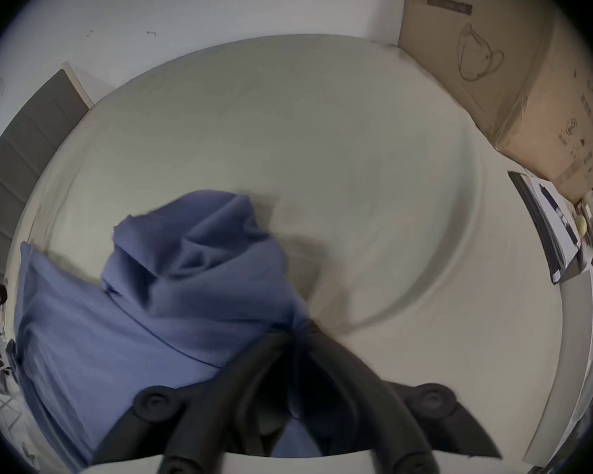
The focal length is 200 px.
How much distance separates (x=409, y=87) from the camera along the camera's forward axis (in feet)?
0.74

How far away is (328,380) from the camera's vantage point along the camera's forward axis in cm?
6.1

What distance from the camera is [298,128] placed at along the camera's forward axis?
171 mm

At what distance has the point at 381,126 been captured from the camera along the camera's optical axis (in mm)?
173

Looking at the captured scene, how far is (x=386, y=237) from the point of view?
0.12 m

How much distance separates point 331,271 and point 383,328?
0.153ft

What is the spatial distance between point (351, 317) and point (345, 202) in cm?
7.7

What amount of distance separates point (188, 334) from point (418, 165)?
0.22m

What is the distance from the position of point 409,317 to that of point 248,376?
0.10 meters

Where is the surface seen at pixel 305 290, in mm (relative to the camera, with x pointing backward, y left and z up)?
(-111, -5, -31)

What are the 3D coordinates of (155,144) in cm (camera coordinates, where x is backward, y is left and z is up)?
(-18.2, 16.9, 11.2)

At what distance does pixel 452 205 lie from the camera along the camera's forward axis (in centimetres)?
13.2

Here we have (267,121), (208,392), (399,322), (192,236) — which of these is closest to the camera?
(208,392)

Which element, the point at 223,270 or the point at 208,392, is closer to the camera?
the point at 208,392

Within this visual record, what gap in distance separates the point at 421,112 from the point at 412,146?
9.3 cm

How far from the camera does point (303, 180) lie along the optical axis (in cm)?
14.4

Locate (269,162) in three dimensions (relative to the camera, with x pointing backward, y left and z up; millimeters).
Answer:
(-153, 22, 61)

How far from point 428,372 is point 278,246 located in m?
0.13

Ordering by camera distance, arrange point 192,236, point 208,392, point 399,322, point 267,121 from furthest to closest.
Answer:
point 267,121 > point 192,236 > point 399,322 > point 208,392

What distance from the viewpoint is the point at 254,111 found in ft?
0.62

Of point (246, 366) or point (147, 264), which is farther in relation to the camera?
point (147, 264)

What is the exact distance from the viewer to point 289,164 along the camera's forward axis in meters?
0.15

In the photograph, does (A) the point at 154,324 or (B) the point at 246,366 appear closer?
(B) the point at 246,366
